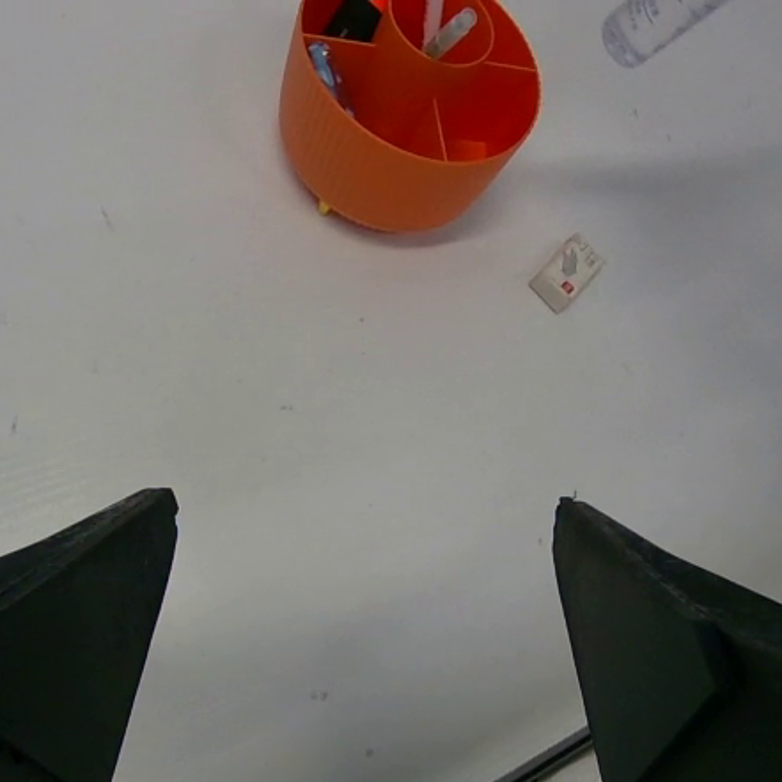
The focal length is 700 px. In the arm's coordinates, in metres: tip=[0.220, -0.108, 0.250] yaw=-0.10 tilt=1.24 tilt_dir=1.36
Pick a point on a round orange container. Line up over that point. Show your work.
Round orange container: pixel (433, 128)
Where the gripper would land: (228, 606)
Error right in the picture ≈ 0.079 m
Error up in the picture ≈ 0.255 m
Picture right, in the arm's axes = (cos(yaw), sin(yaw)) = (cos(-0.10), sin(-0.10)) = (0.995, -0.100)
Picture up, in the arm's axes = (-sin(yaw), cos(yaw)) = (0.100, 0.995)
Move = error right × picture right + error up × picture up = 0.079 × (0.995, -0.100) + 0.255 × (0.100, 0.995) = (0.104, 0.246) m
New position = tip + move = (0.220, -0.108) + (0.104, 0.246) = (0.324, 0.138) m
Distance to move = √(0.104² + 0.246²) = 0.267 m
Lined up before moving (within 0.02 m)? 0.267 ≥ 0.02, so no
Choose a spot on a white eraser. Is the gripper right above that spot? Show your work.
White eraser: pixel (575, 265)
Where the gripper would land: (228, 606)
Error right in the picture ≈ 0.216 m
Error up in the picture ≈ 0.240 m
Picture right, in the arm's axes = (cos(yaw), sin(yaw)) = (cos(-0.10), sin(-0.10)) = (0.995, -0.100)
Picture up, in the arm's axes = (-sin(yaw), cos(yaw)) = (0.100, 0.995)
Move = error right × picture right + error up × picture up = 0.216 × (0.995, -0.100) + 0.240 × (0.100, 0.995) = (0.239, 0.217) m
New position = tip + move = (0.220, -0.108) + (0.239, 0.217) = (0.459, 0.109) m
Distance to move = √(0.239² + 0.217²) = 0.323 m
Lined up (within 0.02 m)? 0.323 ≥ 0.02, so no
